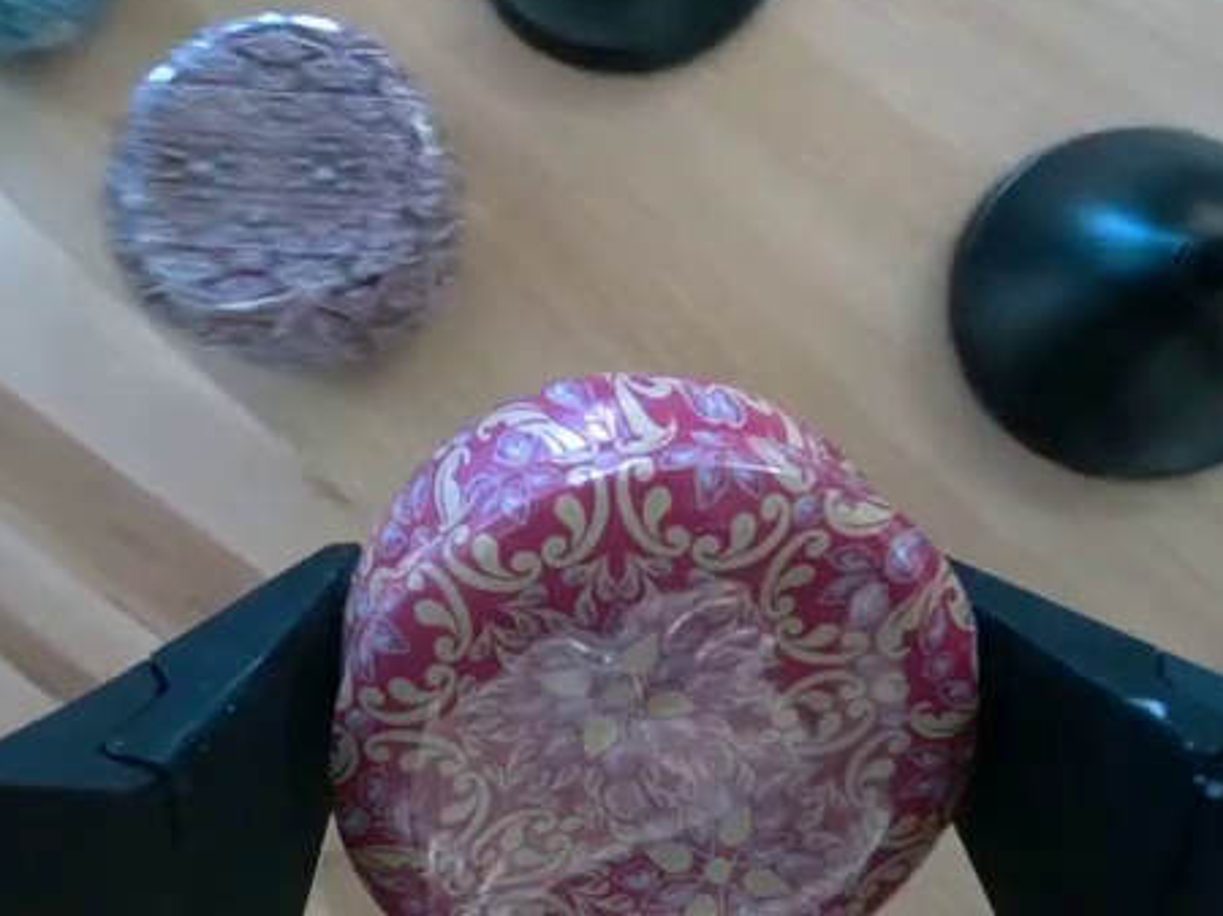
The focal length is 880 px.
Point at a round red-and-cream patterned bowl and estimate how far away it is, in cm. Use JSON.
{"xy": [656, 629], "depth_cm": 8.1}
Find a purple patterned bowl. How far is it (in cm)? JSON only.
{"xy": [284, 183], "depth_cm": 14.9}
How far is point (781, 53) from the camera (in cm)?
18.4
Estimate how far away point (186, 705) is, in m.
0.07
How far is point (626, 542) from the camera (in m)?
0.08
